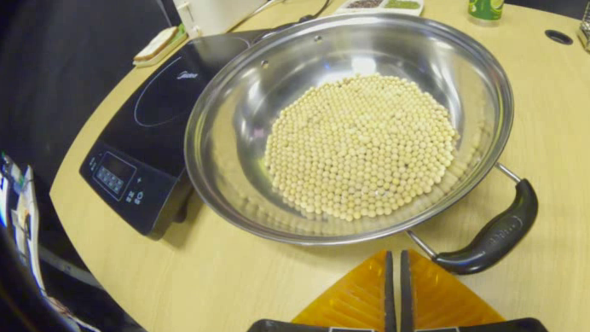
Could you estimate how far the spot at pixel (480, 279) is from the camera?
Roughly 0.15m.
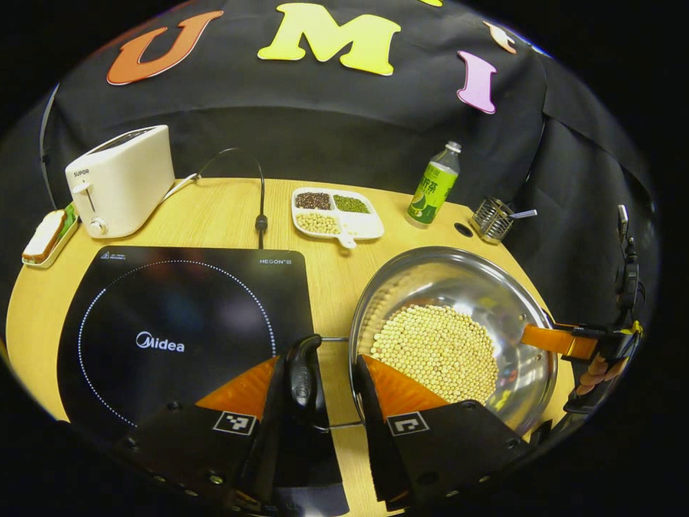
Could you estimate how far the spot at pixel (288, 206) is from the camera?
Roughly 0.39m.
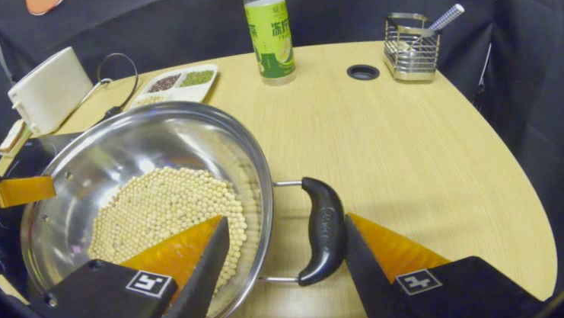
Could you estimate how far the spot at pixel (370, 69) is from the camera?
Roughly 0.38m.
